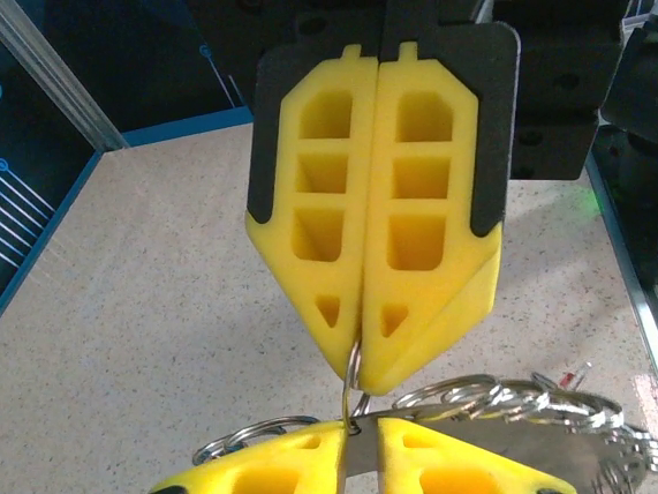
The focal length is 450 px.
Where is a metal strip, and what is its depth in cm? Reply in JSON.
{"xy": [7, 22], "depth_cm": 62.9}
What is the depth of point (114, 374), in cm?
45.6
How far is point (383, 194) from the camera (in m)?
0.084
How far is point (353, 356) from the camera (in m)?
0.083
